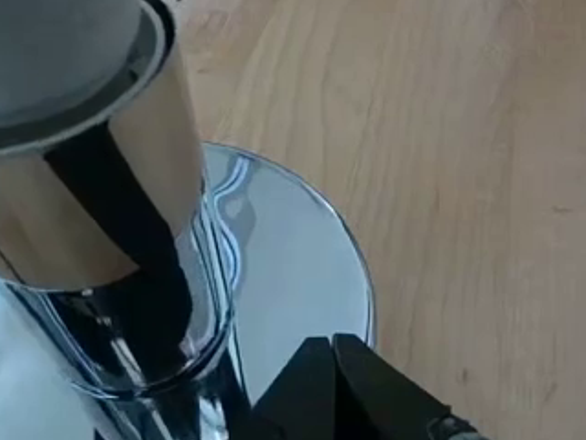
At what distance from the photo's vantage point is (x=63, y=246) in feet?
0.249

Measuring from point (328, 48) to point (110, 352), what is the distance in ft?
0.524

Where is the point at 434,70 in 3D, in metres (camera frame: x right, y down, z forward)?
(0.050, -0.053, 0.216)

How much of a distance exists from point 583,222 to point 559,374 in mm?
50

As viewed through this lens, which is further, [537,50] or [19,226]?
[537,50]

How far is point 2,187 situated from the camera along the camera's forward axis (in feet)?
0.218

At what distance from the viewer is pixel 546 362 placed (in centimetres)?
14.8

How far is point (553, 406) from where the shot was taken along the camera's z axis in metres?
0.141

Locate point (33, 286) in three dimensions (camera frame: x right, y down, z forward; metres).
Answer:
(-0.036, 0.009, 0.082)

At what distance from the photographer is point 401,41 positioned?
0.741 ft

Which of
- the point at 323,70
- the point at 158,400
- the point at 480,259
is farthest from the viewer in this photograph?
the point at 323,70

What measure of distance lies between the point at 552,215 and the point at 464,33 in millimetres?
87

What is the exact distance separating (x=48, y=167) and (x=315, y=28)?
182mm

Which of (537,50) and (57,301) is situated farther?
(537,50)

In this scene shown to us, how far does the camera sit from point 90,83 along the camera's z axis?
0.066m

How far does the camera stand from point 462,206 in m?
0.179

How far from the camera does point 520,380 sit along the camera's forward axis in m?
0.146

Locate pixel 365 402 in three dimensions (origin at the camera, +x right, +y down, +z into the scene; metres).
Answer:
(0.009, 0.024, 0.077)

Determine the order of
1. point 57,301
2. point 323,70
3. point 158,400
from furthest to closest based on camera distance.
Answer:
1. point 323,70
2. point 158,400
3. point 57,301

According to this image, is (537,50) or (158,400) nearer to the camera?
(158,400)

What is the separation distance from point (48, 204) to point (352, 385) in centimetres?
4.7

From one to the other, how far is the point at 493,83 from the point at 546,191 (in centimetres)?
5.0

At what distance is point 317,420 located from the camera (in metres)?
0.071
